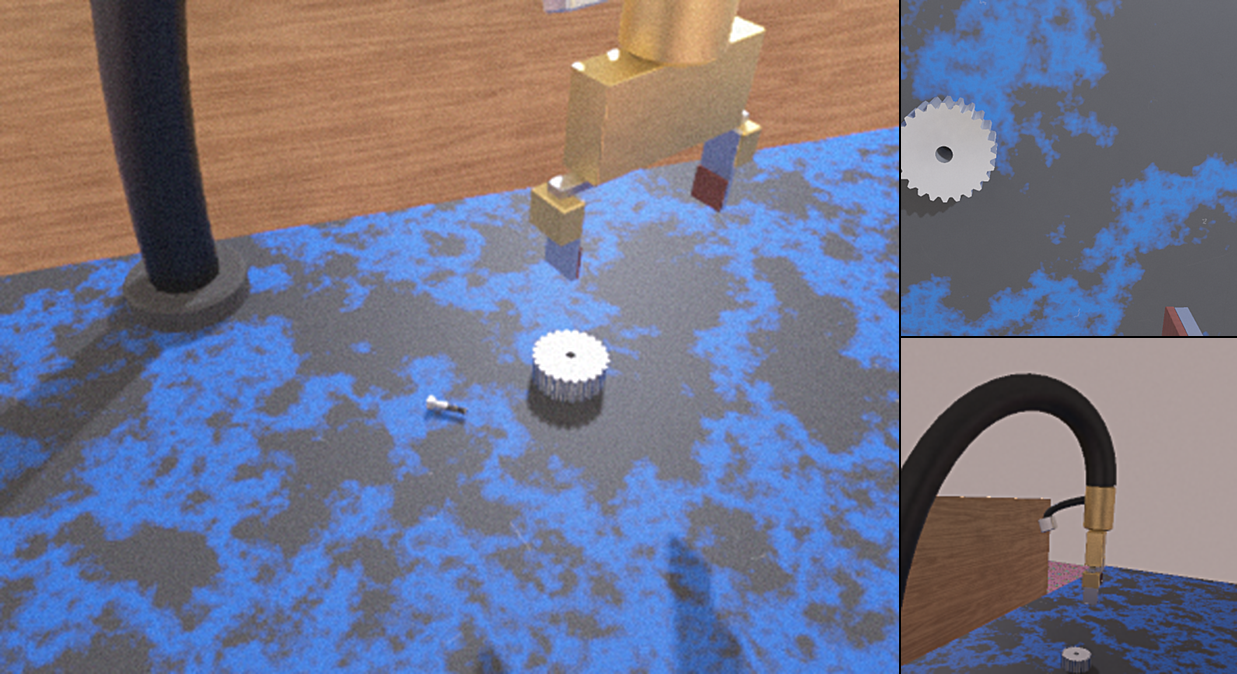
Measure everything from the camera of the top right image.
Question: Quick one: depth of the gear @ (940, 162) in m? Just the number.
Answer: 0.199

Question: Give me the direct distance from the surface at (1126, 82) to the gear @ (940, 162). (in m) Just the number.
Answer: 0.099

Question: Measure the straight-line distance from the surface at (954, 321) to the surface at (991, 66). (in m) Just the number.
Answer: 0.150

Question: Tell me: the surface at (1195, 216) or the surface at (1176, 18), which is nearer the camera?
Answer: surface at (1176, 18)

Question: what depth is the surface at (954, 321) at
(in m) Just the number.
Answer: 0.251

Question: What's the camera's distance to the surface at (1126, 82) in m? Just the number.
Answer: 0.219

